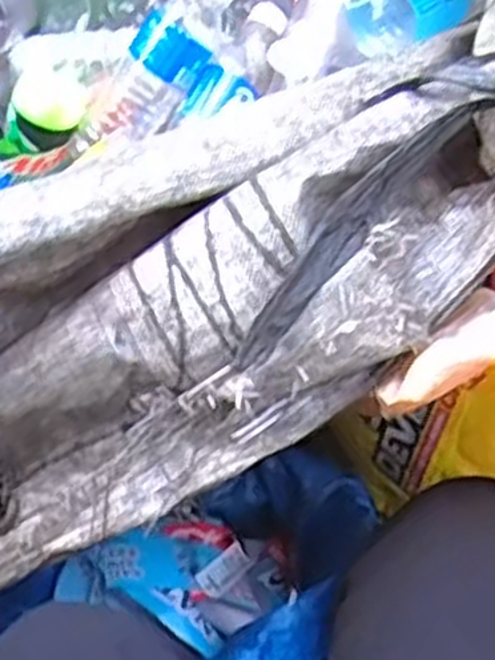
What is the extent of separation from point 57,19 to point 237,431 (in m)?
0.489

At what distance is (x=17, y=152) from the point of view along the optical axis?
0.764 m

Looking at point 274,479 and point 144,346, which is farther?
point 274,479

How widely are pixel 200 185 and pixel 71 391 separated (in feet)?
0.471

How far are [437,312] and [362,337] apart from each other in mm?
44

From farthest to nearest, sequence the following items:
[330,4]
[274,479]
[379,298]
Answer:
[274,479] > [330,4] > [379,298]

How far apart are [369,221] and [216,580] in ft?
1.103

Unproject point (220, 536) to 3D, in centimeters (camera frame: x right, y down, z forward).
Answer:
(-2.3, 16.8, 78.9)

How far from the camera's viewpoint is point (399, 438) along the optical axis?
739mm

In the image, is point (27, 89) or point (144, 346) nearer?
point (144, 346)

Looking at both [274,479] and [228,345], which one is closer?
[228,345]

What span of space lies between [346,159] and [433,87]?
2.87 inches

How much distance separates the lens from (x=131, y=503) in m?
0.565

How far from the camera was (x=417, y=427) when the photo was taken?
2.393 feet

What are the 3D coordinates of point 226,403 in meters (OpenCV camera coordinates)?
(-0.012, 0.042, 0.547)

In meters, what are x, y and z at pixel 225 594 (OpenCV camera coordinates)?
(-0.017, 0.203, 0.746)

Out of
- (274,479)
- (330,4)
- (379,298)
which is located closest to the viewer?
(379,298)

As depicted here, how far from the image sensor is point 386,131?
0.558m

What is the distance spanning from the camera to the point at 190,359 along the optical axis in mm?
549

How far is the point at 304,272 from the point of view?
537mm

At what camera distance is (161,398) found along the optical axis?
1.817 feet

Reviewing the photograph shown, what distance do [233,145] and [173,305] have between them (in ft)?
0.359

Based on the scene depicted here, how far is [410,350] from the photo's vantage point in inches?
20.77
